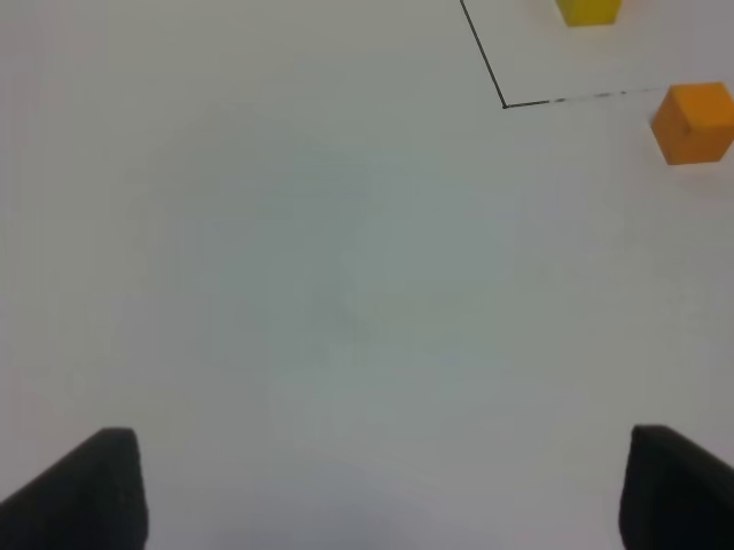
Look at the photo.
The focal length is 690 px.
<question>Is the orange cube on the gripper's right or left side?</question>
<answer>right</answer>
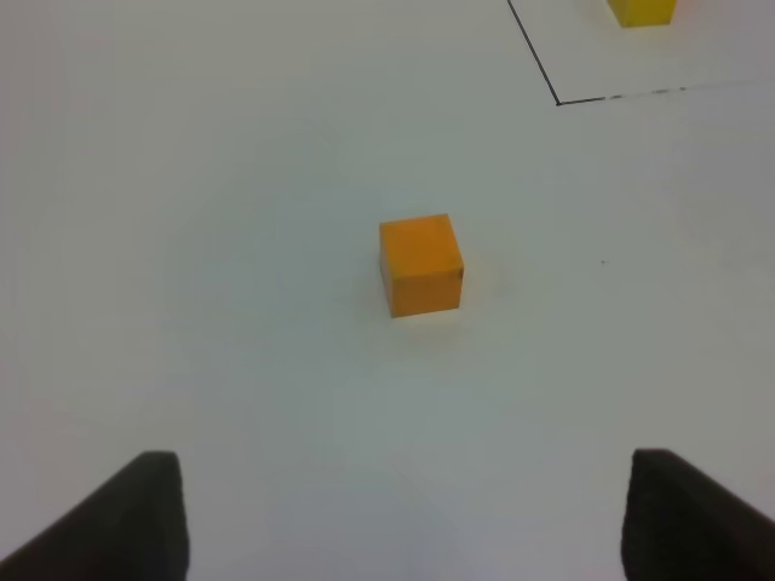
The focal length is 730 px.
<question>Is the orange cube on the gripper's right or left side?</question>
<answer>right</answer>
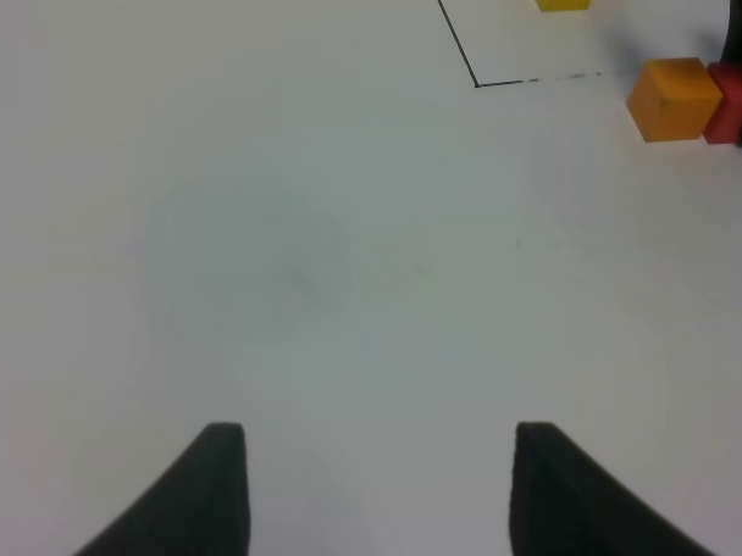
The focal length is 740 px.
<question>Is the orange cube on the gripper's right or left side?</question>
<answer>right</answer>
